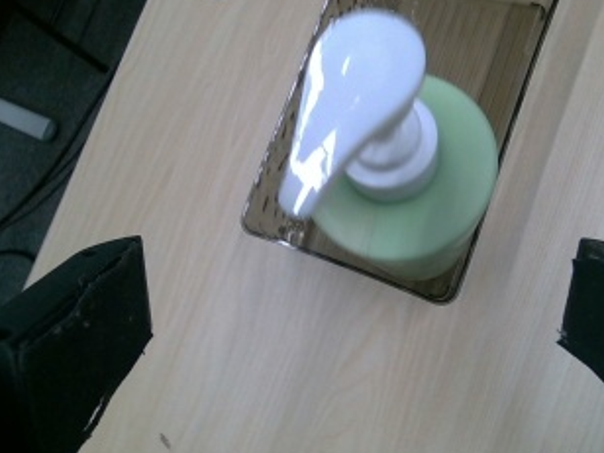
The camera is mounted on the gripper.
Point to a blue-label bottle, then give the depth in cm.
The camera can't see the blue-label bottle from here.
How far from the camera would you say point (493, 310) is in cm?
31.7 centimetres
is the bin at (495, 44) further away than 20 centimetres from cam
yes
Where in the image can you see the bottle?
(416, 204)
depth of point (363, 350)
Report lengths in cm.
34.2 centimetres
